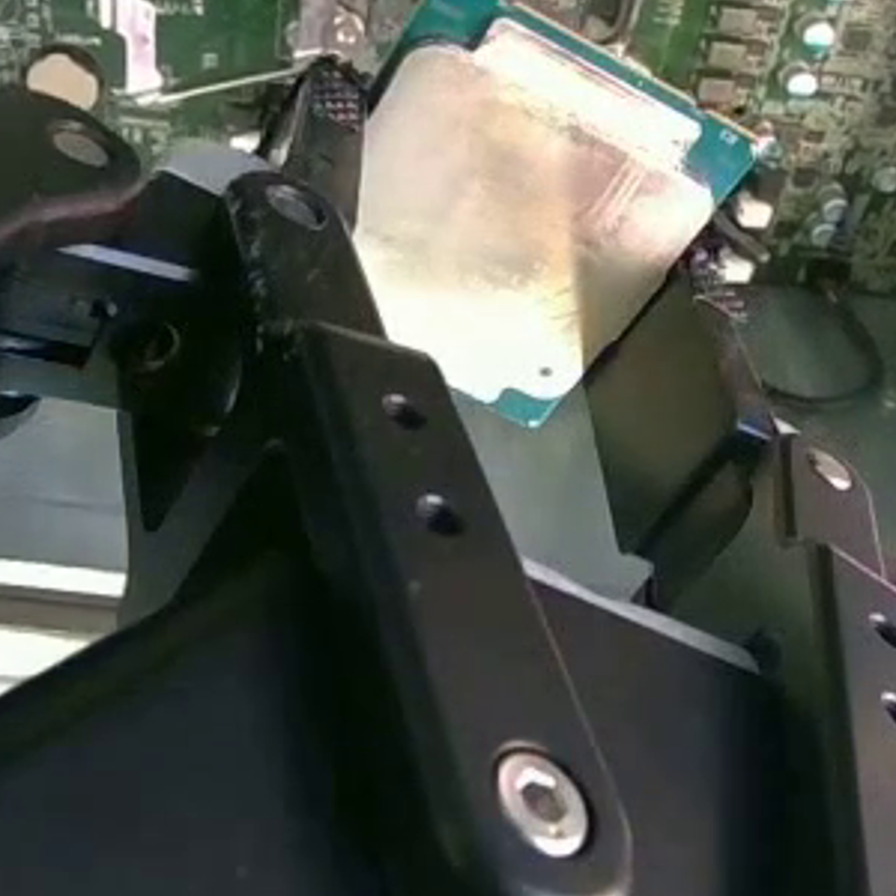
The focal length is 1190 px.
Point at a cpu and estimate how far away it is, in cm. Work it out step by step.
Pixel: (518, 216)
Edges: (371, 111), (650, 294)
Size in the image = √((650 - 371)² + (294 - 111)²) = 334 px
Real size ≈ 4.2 cm
Depth = focal length × real size / size in the image = 1190 × 4.2 / 334 = 15.0 cm
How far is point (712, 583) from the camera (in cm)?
11.2
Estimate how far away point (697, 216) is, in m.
0.142
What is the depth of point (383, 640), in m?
0.067
